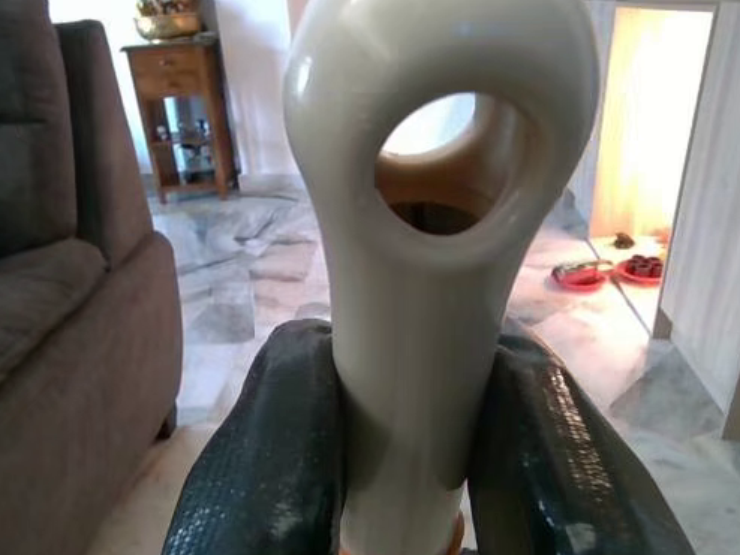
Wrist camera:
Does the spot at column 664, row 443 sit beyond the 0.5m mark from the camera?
Yes

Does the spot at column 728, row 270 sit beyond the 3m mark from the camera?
No

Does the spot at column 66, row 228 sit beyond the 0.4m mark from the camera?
Yes

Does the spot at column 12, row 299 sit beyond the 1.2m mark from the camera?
No

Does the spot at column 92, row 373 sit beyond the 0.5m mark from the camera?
Yes

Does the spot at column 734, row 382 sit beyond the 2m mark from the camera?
No

